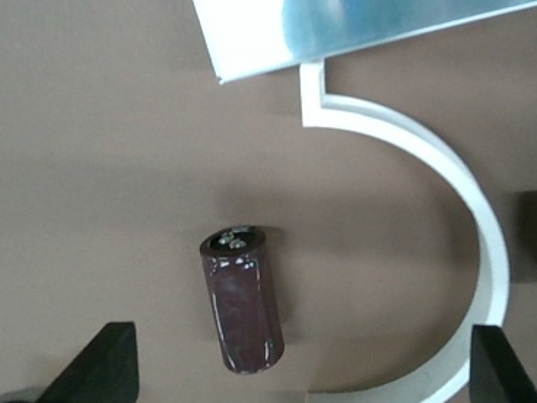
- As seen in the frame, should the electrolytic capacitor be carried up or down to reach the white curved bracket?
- Up
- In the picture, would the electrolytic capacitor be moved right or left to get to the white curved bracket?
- Right
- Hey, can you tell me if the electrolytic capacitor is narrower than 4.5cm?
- Yes
